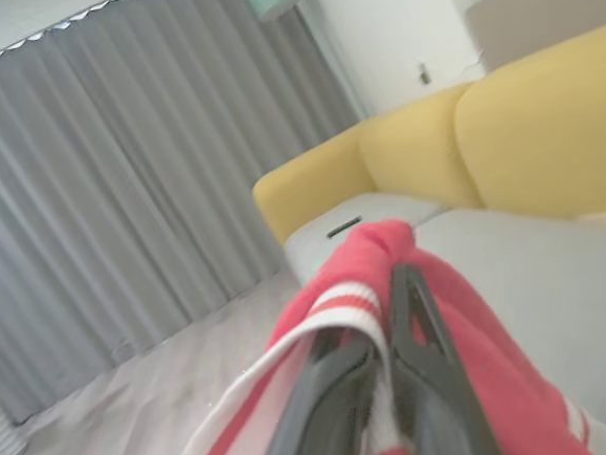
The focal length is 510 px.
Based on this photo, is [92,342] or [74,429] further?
[92,342]

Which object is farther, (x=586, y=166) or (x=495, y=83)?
(x=495, y=83)

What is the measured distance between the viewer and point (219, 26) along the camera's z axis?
3.61 metres

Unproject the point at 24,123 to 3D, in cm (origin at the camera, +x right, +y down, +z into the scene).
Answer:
(-176.3, -66.7, 352.9)

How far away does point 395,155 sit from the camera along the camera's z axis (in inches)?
87.42

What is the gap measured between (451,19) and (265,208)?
146.9 centimetres

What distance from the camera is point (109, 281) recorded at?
369.7 centimetres

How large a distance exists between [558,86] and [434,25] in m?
1.11

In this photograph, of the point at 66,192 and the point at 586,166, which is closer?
the point at 586,166

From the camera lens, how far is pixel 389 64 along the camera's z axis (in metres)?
2.62

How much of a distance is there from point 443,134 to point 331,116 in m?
2.20

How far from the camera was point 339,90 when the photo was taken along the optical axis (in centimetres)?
376.0

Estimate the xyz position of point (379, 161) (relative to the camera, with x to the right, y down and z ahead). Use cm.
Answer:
(38.3, -32.6, 251.6)

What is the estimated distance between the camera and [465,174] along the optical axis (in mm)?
1657

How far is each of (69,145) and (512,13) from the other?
2990 millimetres

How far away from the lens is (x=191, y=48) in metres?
3.60

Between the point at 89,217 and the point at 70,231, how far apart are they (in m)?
0.15

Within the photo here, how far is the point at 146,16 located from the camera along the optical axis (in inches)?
139.59

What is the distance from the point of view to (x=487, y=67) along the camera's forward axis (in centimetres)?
177.9

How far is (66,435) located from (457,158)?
255.3 cm

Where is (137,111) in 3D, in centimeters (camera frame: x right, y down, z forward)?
(-108.4, -77.2, 360.1)

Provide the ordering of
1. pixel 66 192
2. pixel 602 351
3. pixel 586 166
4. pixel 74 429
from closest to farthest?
pixel 602 351 → pixel 586 166 → pixel 74 429 → pixel 66 192

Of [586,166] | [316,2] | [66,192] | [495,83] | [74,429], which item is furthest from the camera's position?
[66,192]
